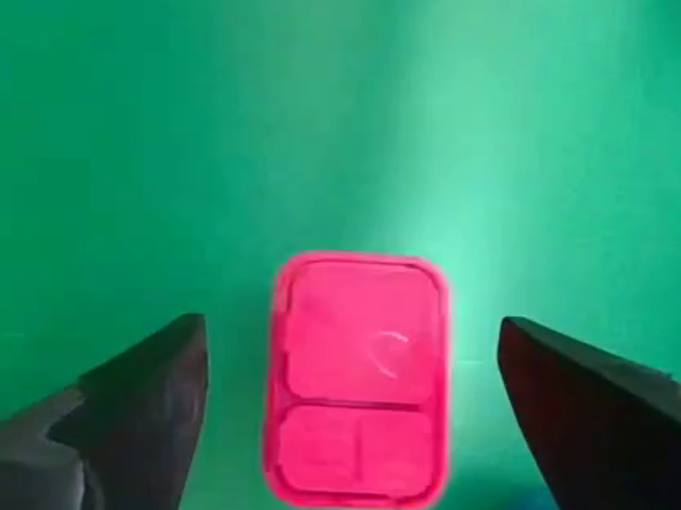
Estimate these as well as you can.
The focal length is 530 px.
Please report the distance between the lens and the spot at (235, 276).

About 22.4 centimeters.

Please report the distance between the lens and the spot at (76, 271).

About 21.8 centimeters.

Please report the distance between the lens and the spot at (466, 481).

About 21.7 centimeters.

Please report the distance between the lens and the spot at (389, 355).

About 13.7 centimeters.

Please report the distance between the lens and the spot at (146, 81).

About 23.5 centimeters.

Please report the distance between the lens and the spot at (673, 387).

About 7.4 centimeters.

Depth to the spot at (297, 412), please.

About 13.4 centimeters.

